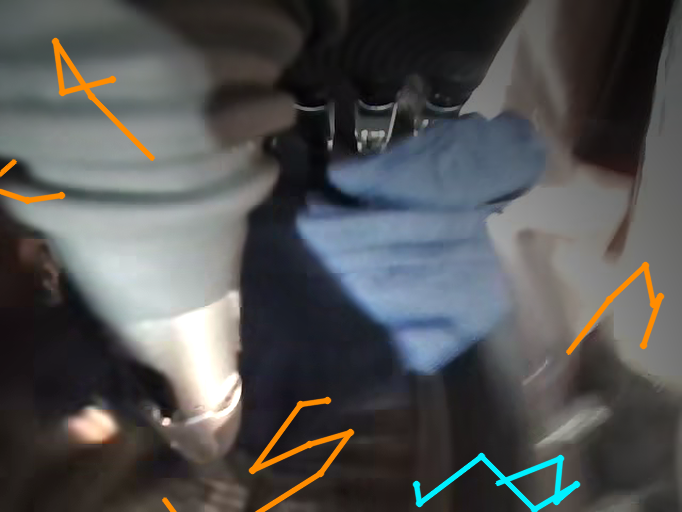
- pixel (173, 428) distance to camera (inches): 4.0
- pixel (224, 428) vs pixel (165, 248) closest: pixel (165, 248)
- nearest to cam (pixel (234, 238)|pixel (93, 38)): pixel (93, 38)
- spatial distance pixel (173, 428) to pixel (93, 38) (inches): 3.9
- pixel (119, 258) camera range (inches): 2.8
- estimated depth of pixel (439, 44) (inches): 3.0
